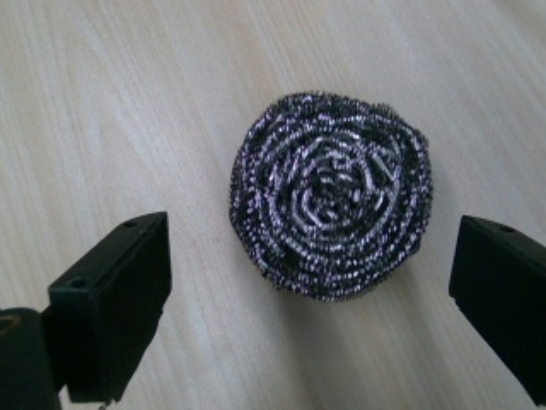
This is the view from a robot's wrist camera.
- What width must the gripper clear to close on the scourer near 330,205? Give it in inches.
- 2.1 in
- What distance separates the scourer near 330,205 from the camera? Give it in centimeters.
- 9.6 cm
